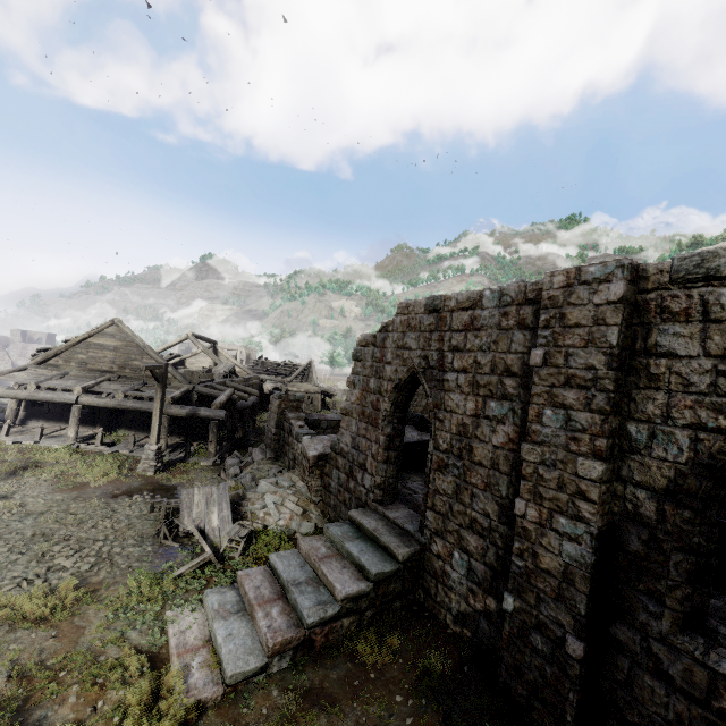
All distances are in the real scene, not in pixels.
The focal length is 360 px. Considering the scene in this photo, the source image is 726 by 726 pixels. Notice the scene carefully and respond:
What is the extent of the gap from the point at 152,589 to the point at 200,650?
2125 millimetres

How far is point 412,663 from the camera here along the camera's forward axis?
22.8 ft

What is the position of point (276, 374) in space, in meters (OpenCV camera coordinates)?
(-12.02, 1.65, 50.28)

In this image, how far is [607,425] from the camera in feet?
17.5

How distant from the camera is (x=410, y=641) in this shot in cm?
745

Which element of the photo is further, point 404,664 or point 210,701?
point 404,664

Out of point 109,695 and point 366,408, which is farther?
point 366,408

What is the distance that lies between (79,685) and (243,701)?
2687 mm

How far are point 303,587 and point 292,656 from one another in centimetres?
122

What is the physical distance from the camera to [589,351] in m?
5.63

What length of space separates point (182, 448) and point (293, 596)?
541 inches

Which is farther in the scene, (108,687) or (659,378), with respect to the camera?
(108,687)

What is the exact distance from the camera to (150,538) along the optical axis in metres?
10.6

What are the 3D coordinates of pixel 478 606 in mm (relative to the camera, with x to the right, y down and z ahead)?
(2306, 4873, 7270)

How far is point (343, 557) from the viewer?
8805mm

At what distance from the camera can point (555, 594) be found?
570cm

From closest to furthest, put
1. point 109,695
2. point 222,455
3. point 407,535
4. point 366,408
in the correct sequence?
point 109,695, point 407,535, point 366,408, point 222,455

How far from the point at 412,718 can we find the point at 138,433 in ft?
63.3

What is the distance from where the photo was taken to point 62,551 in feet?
31.2

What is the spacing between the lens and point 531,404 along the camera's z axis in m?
6.36

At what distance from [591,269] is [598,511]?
3672 millimetres

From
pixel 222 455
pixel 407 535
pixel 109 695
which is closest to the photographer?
pixel 109 695

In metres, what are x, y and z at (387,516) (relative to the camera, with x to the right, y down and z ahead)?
(0.66, 4.16, 9.83)
